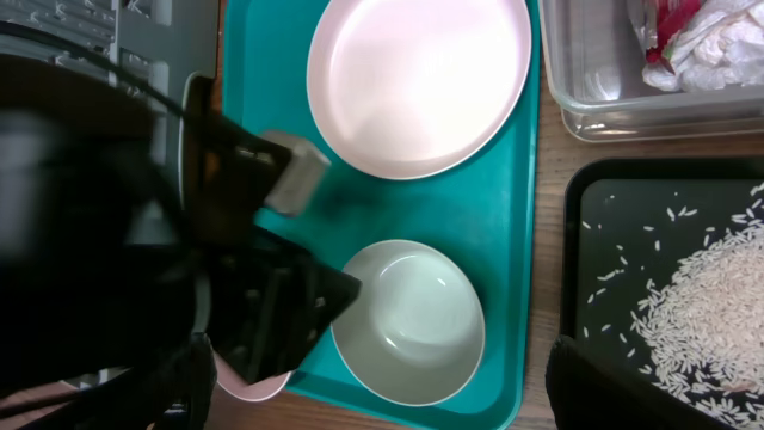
How far left or right, up or down, and forward or back must the fingertips move to reach the smaller pink dish at (x=258, y=395) in m? 0.110 left, then 0.226 down, then 0.177 forward
For alignment with the bowl at (x=410, y=330), is a left correction of the hand required? No
Report the depth value at the bowl at (x=410, y=330). In m, please. Just the number. 0.321
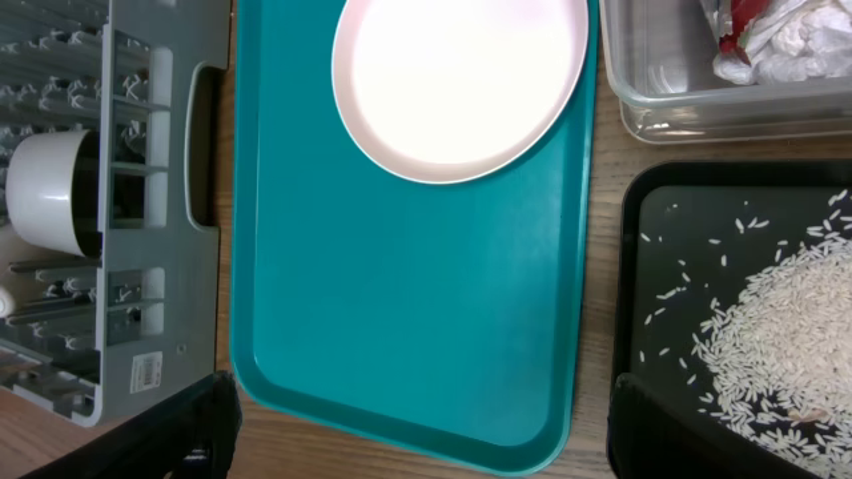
For alignment with the white cup at (x=51, y=180), is a left correction of the hand required? Yes
Report the depth value at the white cup at (x=51, y=180). In m, please. Just the number. 0.348
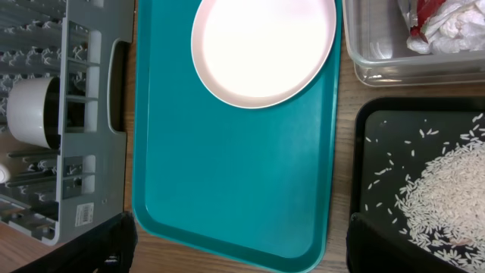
For alignment with the white cup at (x=32, y=106), is a left correction of the hand required? Yes
Report the depth value at the white cup at (x=32, y=106). In m, please. Just the number. 0.350
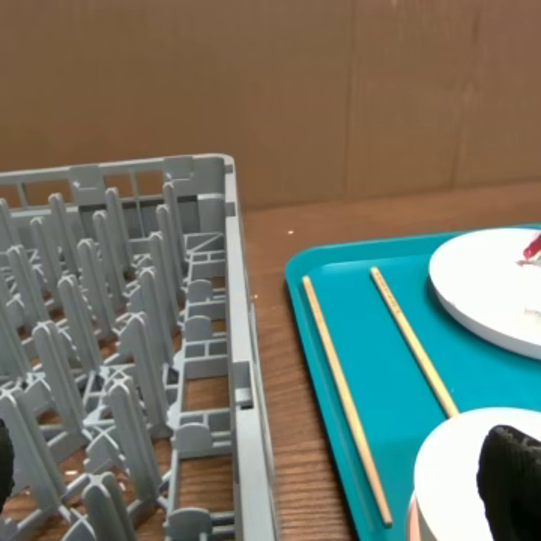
For alignment with the dish rack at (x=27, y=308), is a left correction of the hand required? Yes
Report the depth value at the dish rack. In m, please. Just the number. 0.380
